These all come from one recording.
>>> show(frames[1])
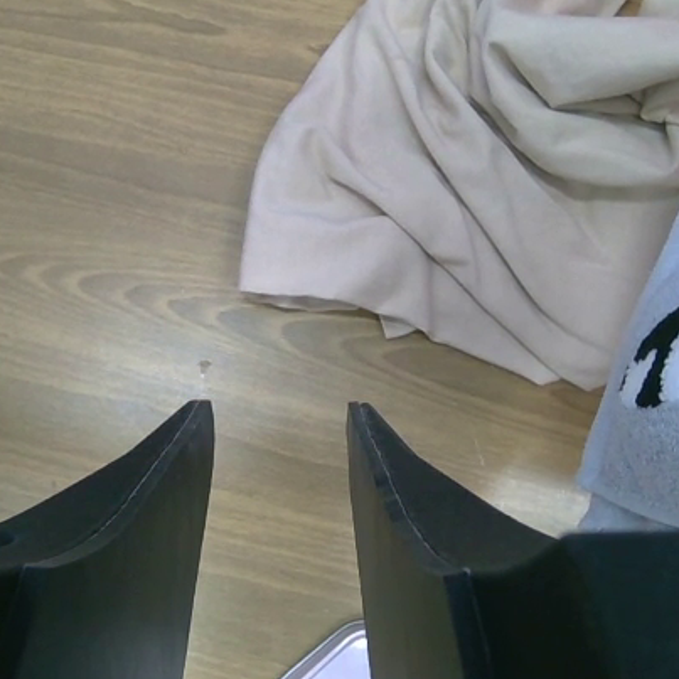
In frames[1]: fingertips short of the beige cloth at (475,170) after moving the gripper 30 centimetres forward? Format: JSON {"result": false}
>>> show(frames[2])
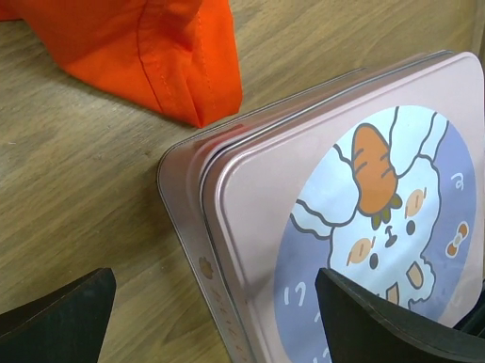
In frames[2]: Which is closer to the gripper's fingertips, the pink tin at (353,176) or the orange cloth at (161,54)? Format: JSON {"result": "pink tin"}
